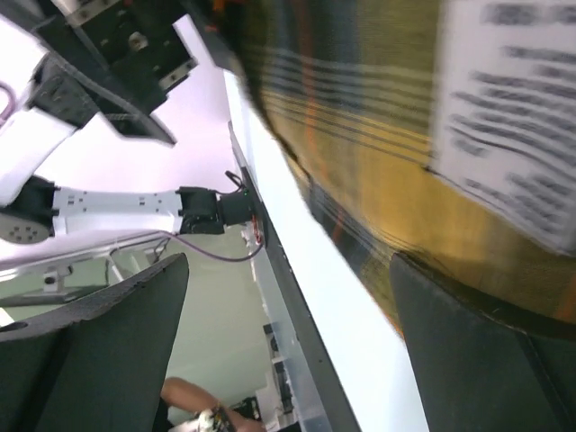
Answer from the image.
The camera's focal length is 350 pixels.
Q: If you measured straight from the surface at (x=527, y=101) to the surface at (x=344, y=144) with a ruler, what would you get, in cm?
A: 8.9
Q: The surface at (x=440, y=17) — depth, in cm?
A: 9.9
Q: Need depth of the surface at (x=344, y=144) from the camera. Measure in cm.
A: 16.5
Q: what is distance of the surface at (x=427, y=57) to the camera
Measure in cm.
A: 10.7
Q: How far into the scene is the surface at (x=411, y=155), counting from the camera, in cm?
A: 12.5
Q: camera-to-surface at (x=350, y=193) minus camera-to-surface at (x=518, y=121), in cm?
A: 8.9
